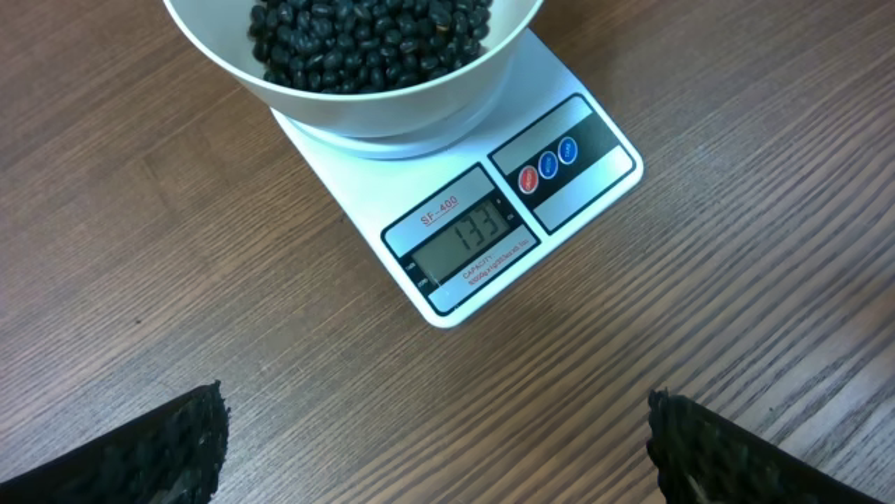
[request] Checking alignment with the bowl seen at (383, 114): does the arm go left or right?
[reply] Left.
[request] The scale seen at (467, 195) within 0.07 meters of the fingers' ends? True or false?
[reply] False.
